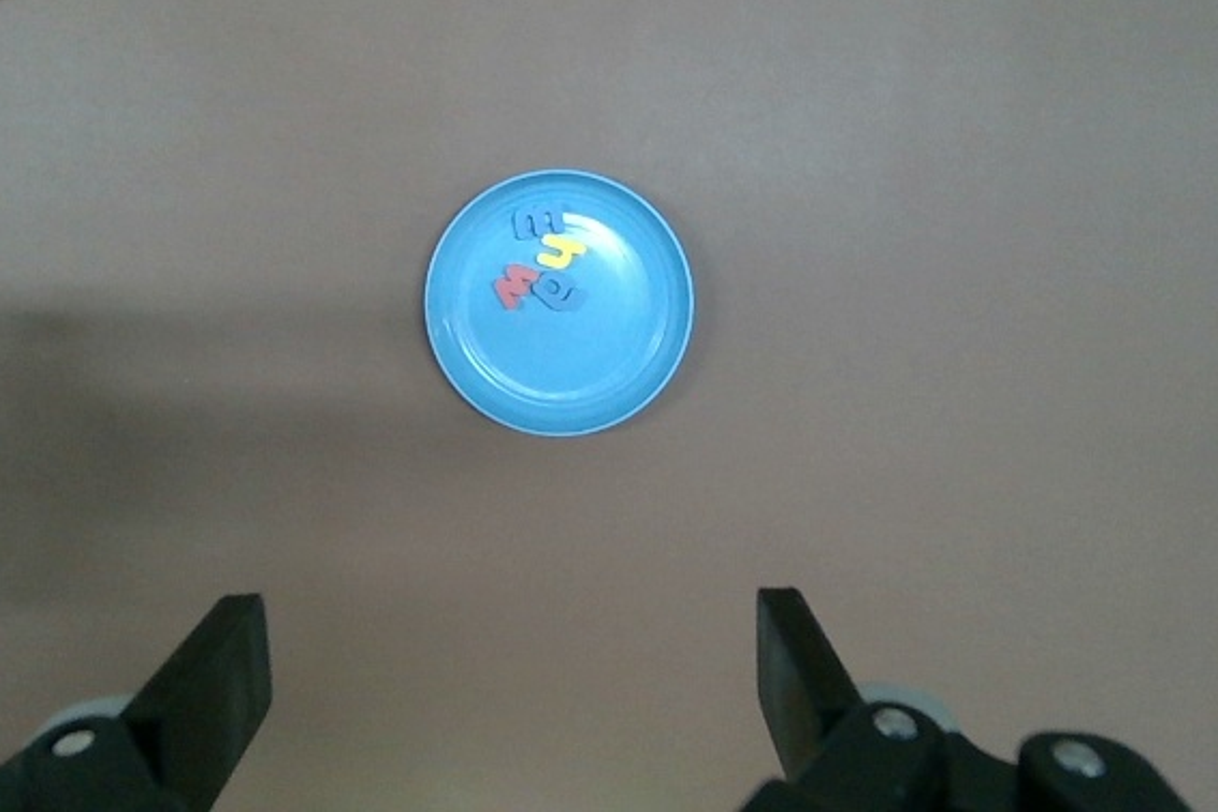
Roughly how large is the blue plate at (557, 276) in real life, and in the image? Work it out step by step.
Actual span ≈ 19.7 cm
Edge pixels: (426, 302), (692, 302)
Span in pixels = 692 - 426 = 266 px
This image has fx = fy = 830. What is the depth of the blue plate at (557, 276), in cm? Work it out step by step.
Distance = focal length * actual span / span in pixels = 830 * 19.7 / 266 = 61.5 cm
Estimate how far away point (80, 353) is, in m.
0.647
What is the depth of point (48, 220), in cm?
63.6
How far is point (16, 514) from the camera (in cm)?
66.1
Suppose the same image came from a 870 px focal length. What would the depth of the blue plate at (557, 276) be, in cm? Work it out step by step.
Distance = focal length * actual span / span in pixels = 870 * 19.7 / 266 = 64.4 cm
